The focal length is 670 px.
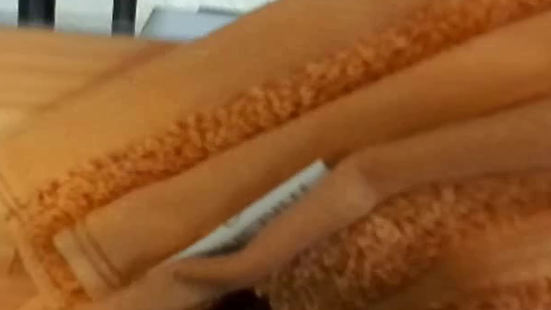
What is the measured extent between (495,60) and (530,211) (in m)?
0.03

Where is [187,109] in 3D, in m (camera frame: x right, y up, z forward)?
(-0.017, 0.009, 0.129)

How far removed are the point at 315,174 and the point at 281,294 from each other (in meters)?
0.02

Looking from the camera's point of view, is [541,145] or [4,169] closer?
[541,145]

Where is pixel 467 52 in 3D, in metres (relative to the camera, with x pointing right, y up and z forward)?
(0.035, 0.019, 0.120)

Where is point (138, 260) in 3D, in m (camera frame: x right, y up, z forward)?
(-0.027, -0.021, 0.133)

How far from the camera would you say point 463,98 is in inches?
4.75

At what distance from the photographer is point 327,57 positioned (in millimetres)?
125

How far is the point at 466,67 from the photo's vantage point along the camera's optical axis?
120 mm

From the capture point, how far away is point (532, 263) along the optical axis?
0.388ft

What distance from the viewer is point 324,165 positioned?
12.5 centimetres

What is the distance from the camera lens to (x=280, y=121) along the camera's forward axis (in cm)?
12.8

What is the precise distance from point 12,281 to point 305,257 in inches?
2.55

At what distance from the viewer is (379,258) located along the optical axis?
0.12 metres

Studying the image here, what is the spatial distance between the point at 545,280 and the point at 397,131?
1.50 inches

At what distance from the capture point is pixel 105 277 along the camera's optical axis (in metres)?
0.13

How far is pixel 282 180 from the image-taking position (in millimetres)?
127

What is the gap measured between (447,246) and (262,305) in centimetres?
3.6

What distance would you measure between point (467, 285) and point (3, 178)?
9.3 centimetres
